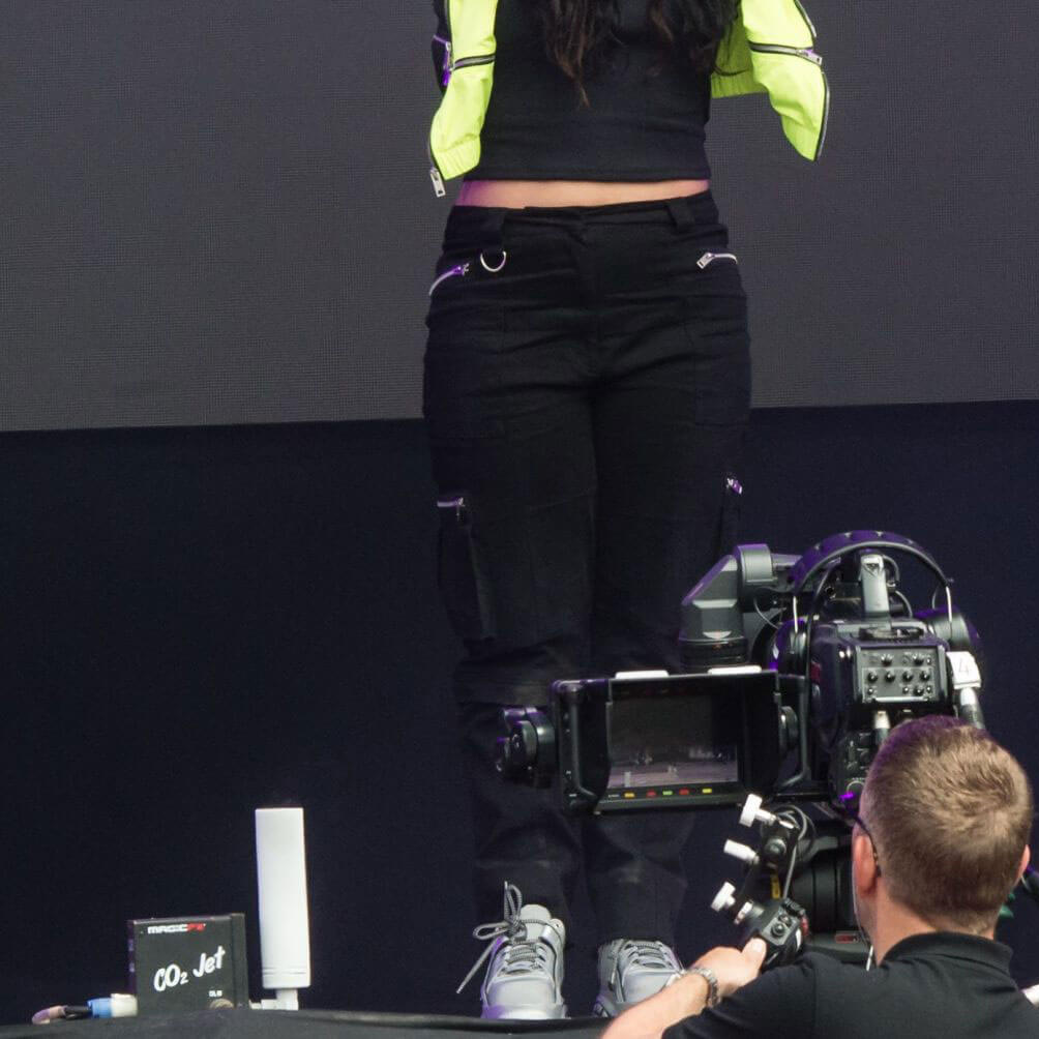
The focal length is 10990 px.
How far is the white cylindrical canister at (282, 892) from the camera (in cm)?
1287.7
